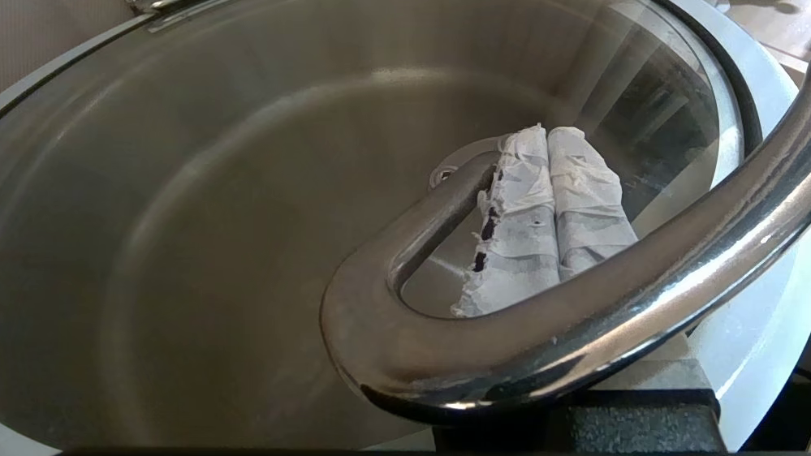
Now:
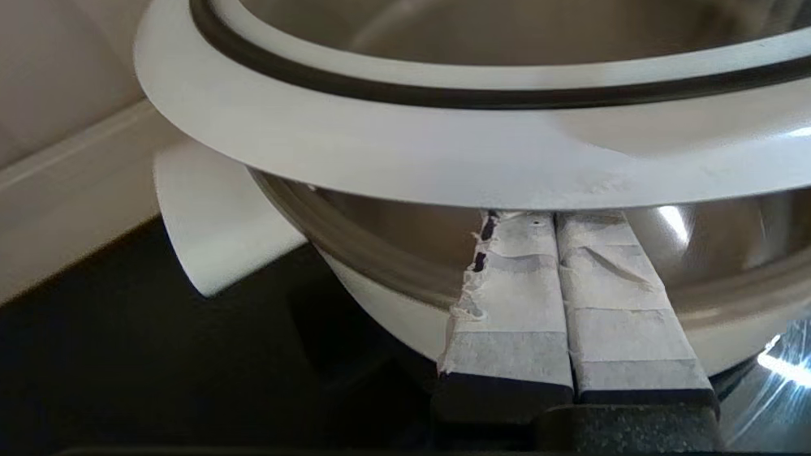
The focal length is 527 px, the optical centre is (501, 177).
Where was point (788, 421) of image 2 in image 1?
out of view
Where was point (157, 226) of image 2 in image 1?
out of view
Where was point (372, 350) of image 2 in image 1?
out of view
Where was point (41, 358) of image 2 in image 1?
out of view
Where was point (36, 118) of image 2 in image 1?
out of view
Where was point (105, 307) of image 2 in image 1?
out of view
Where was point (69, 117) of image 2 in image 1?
out of view
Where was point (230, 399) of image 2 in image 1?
out of view
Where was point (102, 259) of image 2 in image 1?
out of view
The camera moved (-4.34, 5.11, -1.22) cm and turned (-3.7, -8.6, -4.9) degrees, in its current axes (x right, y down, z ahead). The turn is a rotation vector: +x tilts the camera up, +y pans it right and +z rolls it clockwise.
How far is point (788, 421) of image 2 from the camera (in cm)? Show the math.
In image 1: out of view, so can't triangulate
Estimated depth ≈ 23.8 cm
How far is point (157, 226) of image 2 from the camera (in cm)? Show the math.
In image 1: out of view, so can't triangulate
Estimated depth ≈ 32.0 cm
